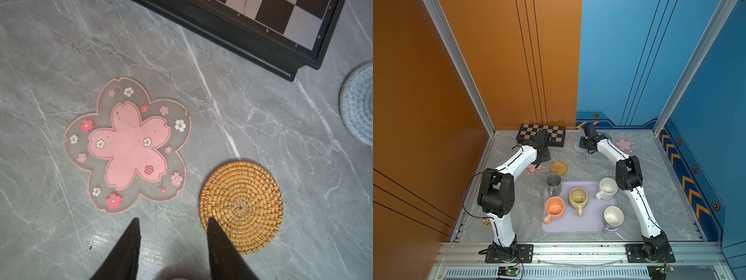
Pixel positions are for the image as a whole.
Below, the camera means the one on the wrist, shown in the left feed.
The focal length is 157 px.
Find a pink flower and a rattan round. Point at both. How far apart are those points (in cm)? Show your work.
Pink flower: pixel (127, 145), depth ≈ 19.4 cm
Rattan round: pixel (241, 205), depth ≈ 19.8 cm
Offset in the image plane ≈ 16.0 cm
Depth offset = 19.8 − 19.4 = 0.4 cm
Straight-line distance = √(offset in the image plane² + depth offset²) = √(16.0² + 0.4²) = 16.0 cm
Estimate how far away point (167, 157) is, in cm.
19.7
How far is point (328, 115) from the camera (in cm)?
21.3
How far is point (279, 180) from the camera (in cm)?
20.6
